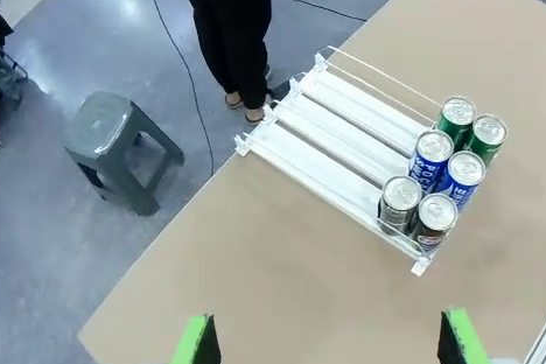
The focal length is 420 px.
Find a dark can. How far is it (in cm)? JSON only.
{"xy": [401, 191], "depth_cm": 55.3}
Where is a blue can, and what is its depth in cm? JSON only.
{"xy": [435, 147], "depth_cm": 56.0}
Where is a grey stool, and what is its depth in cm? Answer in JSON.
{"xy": [109, 121], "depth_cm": 134.0}
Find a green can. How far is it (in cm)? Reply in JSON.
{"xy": [489, 130], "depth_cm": 56.8}
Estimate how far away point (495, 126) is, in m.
0.570
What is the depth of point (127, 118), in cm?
135.0
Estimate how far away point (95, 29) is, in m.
2.140
